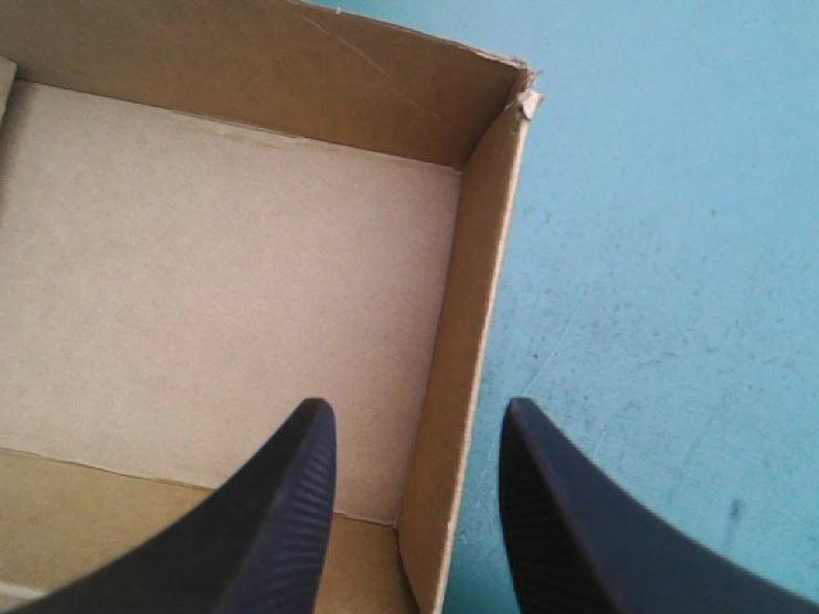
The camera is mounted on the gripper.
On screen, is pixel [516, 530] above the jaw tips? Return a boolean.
False
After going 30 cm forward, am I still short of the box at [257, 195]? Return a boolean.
False
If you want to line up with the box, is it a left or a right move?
left
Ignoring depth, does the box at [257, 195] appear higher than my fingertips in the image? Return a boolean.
True
